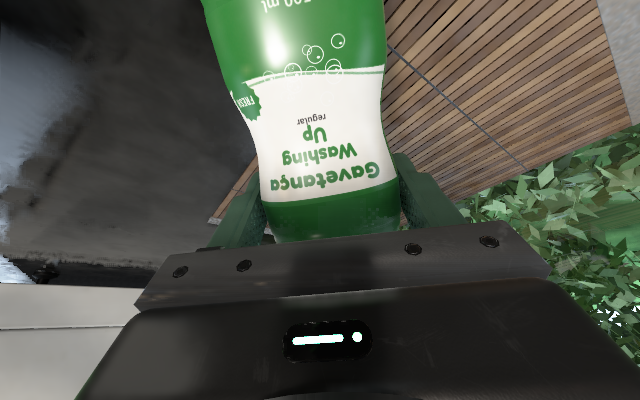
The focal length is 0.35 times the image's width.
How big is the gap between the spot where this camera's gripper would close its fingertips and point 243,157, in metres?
0.114

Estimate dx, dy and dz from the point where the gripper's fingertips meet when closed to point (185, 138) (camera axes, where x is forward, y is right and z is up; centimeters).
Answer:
(5.0, -12.4, 3.7)

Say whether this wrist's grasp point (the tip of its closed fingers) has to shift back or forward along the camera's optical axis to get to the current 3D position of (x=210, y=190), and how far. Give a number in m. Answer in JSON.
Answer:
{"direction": "forward", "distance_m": 0.123}

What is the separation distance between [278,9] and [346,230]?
0.097 metres

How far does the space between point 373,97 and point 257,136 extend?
0.057m

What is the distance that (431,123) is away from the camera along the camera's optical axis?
21.1 centimetres

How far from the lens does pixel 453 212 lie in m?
0.098

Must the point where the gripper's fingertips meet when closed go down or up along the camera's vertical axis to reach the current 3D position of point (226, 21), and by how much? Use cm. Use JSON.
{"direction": "up", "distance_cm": 5.4}

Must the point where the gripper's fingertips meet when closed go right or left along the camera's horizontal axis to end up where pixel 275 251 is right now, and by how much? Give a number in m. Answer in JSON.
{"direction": "left", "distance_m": 0.020}

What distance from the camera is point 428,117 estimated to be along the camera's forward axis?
0.205 meters

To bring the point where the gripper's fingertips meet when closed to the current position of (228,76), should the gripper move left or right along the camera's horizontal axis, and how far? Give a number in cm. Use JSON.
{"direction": "left", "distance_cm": 4.6}

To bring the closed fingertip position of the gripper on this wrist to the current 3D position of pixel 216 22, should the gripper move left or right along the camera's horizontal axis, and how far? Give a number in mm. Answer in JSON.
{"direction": "left", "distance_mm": 48}

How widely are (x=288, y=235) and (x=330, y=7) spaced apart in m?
0.101

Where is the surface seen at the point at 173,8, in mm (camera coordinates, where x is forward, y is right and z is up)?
(131, -79, 103)

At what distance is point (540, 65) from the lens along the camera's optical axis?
6.71 inches

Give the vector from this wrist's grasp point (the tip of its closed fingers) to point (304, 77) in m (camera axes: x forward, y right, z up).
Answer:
(-0.064, -0.012, 0.033)

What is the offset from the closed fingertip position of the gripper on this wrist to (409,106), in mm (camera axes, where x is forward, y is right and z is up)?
(31, 65, 58)

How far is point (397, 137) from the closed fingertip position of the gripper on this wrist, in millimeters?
98

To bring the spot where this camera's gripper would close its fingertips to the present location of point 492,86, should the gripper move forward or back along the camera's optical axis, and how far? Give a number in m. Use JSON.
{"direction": "forward", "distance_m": 0.019}

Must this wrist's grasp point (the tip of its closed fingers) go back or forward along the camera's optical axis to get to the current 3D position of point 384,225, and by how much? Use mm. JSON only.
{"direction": "back", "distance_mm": 37}
